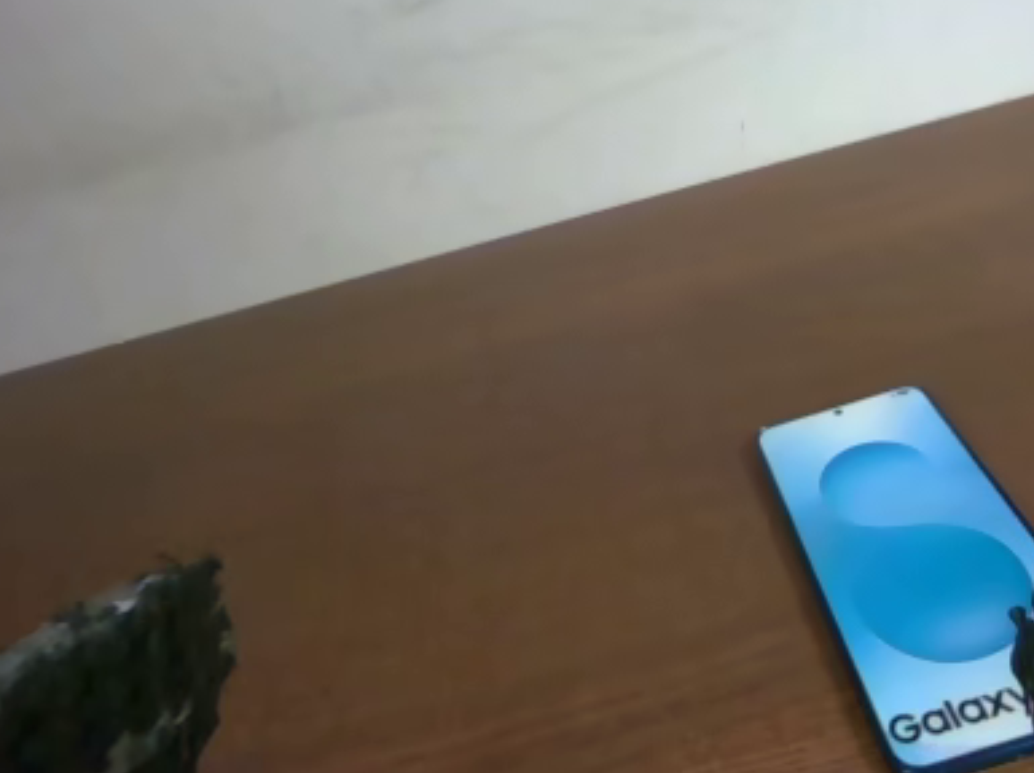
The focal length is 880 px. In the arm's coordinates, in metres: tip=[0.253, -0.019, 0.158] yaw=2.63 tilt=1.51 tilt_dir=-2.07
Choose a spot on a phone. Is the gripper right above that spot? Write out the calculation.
Phone: at (927, 556)
Going straight down, the gripper lands: below the image
Offset right in the image: about 0.062 m
Offset up in the image: about 0.152 m
Image right, in the arm's axes = (cos(yaw), sin(yaw)) = (cos(2.63), sin(2.63)) = (-0.872, 0.490)
Image up, in the arm's axes = (-sin(yaw), cos(yaw)) = (-0.490, -0.872)
Move = offset right * image right + offset up * image up = 0.062 * (-0.872, 0.490) + 0.152 * (-0.490, -0.872) = (-0.129, -0.102) m
New position = tip + move = (0.253, -0.019) + (-0.129, -0.102) = (0.124, -0.121) m
Distance to move = sqrt((-0.129)^2 + (-0.102)^2) = 0.164 m
Lined up (within 0.02 m)? 0.164 >= 0.02, so no
